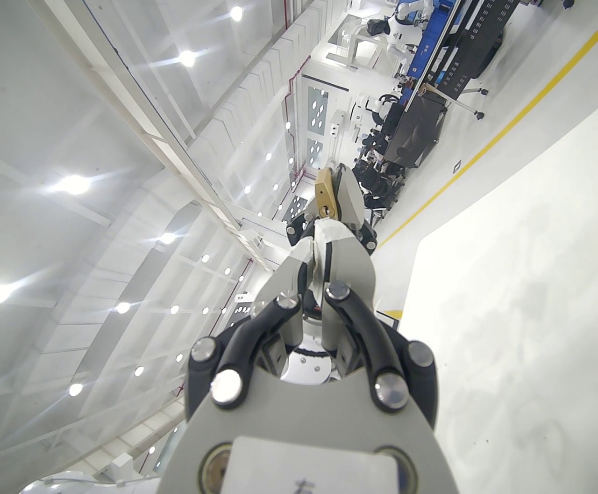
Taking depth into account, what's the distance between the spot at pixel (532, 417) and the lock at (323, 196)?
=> 0.318m
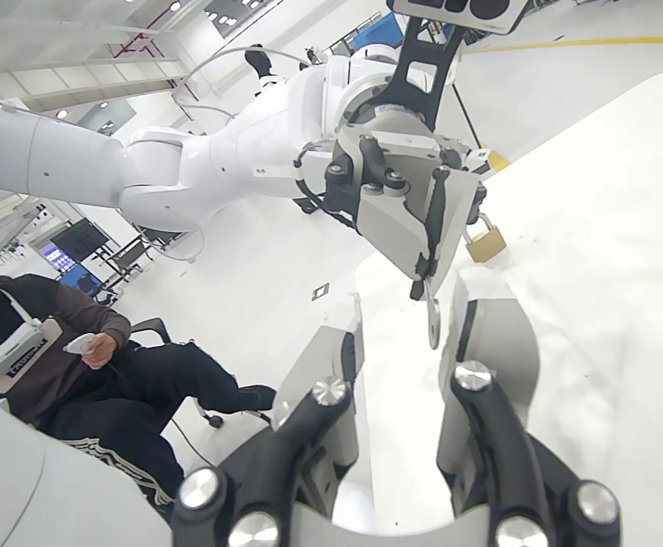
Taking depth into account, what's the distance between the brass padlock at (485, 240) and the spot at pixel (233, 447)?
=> 1.686m
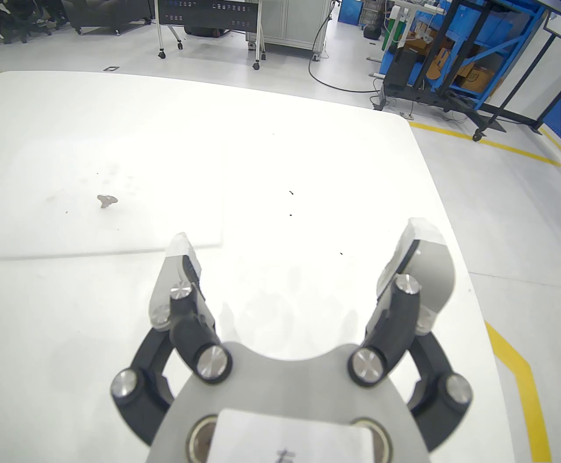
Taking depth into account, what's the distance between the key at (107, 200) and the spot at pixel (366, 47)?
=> 4.284m
